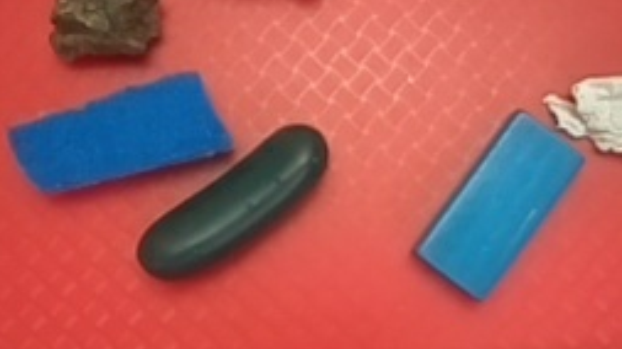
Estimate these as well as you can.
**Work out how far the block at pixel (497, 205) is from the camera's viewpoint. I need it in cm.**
26.9 centimeters.

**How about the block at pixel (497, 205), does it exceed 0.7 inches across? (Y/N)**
Y.

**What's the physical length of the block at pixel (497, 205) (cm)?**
6.1 centimeters.

